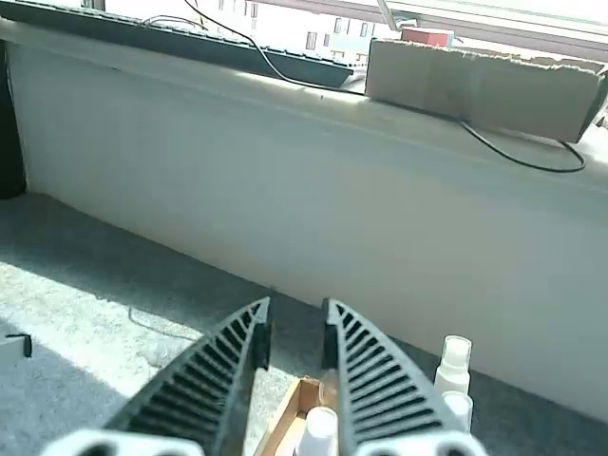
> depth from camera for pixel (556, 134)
approximately 30.9 cm
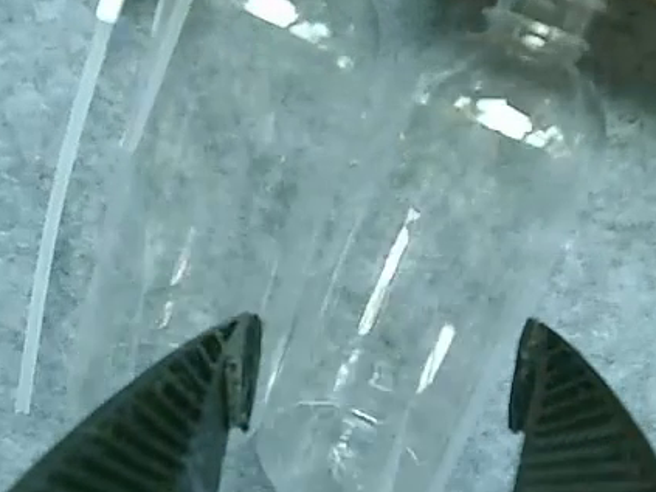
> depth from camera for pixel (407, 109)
approximately 14.9 cm
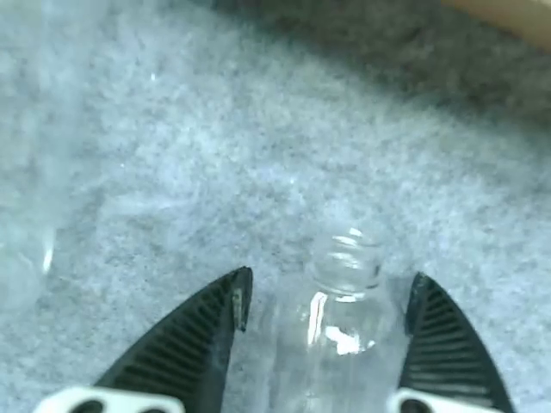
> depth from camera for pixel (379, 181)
approximately 10.9 cm
